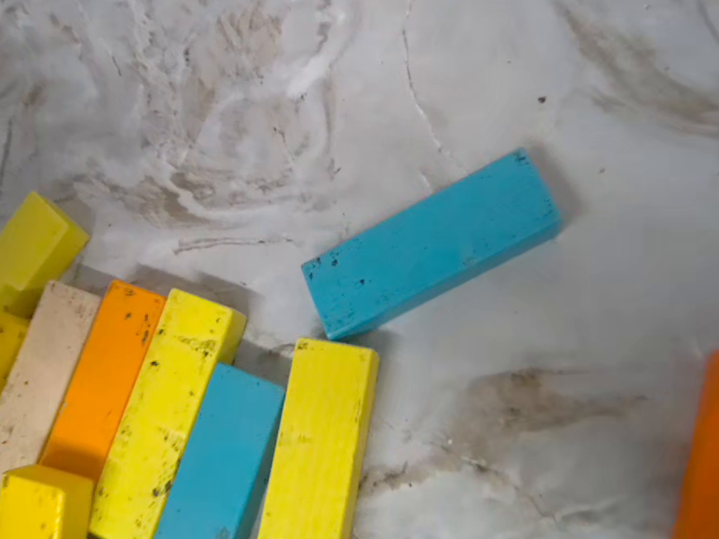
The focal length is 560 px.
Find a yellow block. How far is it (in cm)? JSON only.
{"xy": [305, 524], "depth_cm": 18.7}
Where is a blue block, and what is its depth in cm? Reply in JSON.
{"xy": [216, 490], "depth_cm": 19.6}
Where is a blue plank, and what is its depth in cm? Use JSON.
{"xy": [487, 217], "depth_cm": 19.4}
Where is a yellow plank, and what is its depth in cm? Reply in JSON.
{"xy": [46, 497], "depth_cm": 19.5}
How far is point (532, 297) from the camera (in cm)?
19.8
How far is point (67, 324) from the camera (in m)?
0.228
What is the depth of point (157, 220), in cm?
24.6
